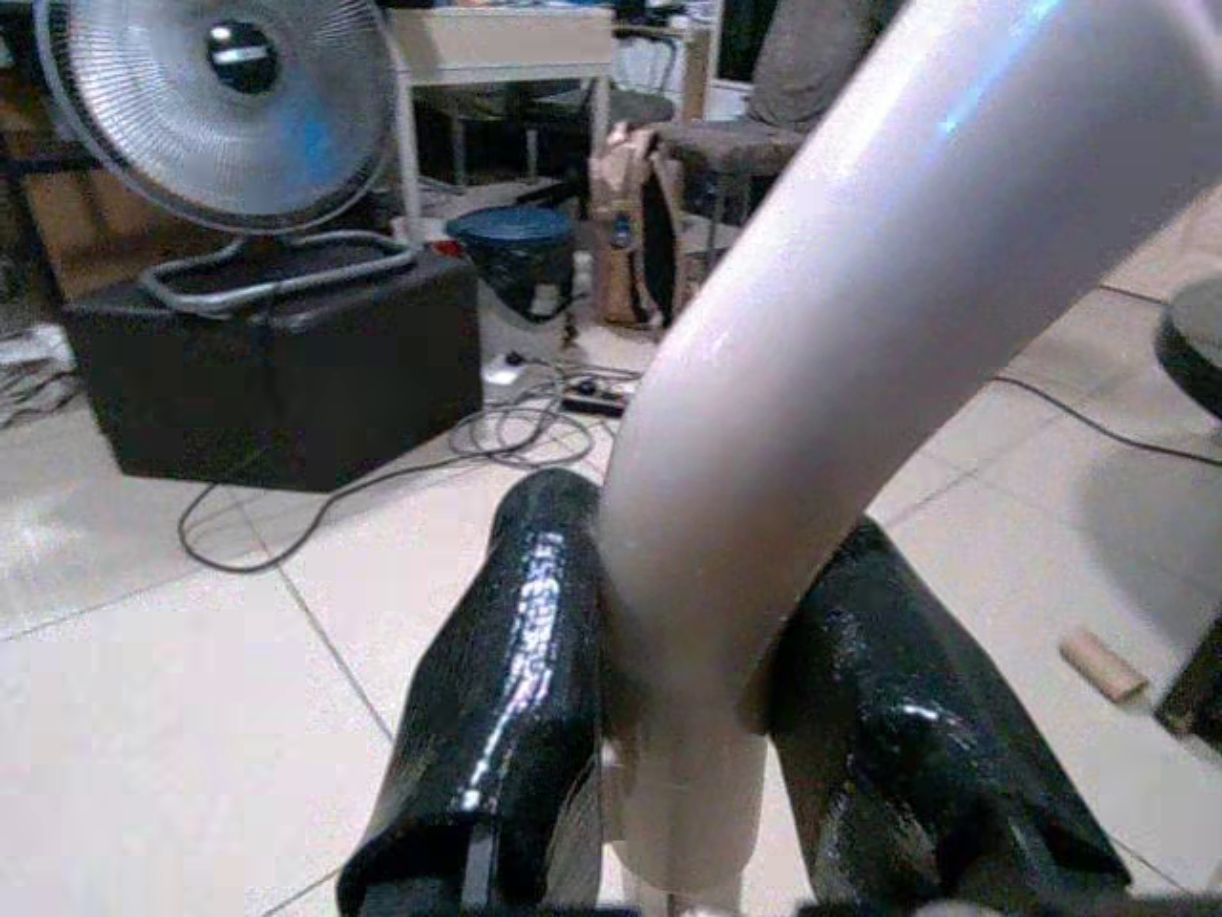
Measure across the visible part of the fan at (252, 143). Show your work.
True size ~ 37.5 cm
Edges: (102, 161), (392, 127)
Apparent size = sqrt((392 - 102)**2 + (161 - 127)**2) = 292 px
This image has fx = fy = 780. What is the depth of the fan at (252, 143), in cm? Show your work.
Distance from the camera = focal length * true size / apparent size = 780 * 37.5 / 292 = 100.2 cm
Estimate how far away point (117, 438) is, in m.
1.151
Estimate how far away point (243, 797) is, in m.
0.768
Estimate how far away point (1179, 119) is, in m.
0.069
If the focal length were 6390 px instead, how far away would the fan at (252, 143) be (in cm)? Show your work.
Distance from the camera = focal length * true size / apparent size = 6390 * 37.5 / 292 = 820.6 cm
